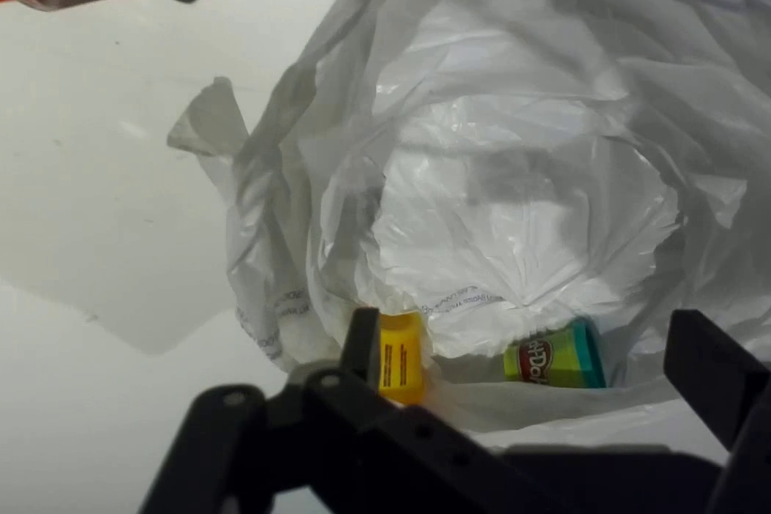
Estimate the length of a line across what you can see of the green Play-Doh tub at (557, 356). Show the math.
Actual size ~ 6.0 cm
Opposite edges: (503, 367), (598, 351)
Size in pixels = sqrt((598 - 503)**2 + (367 - 351)**2) = 96 px
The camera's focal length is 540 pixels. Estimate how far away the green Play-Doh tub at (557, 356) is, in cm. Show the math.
Distance from the camera = focal length * actual size / size in pixels = 540 * 6.0 / 96 = 33.8 cm
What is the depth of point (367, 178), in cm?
29.1
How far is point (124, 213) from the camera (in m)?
0.326
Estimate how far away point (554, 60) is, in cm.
25.2
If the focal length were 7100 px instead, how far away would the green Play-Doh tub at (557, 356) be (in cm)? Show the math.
Distance from the camera = focal length * actual size / size in pixels = 7100 * 6.0 / 96 = 443.8 cm
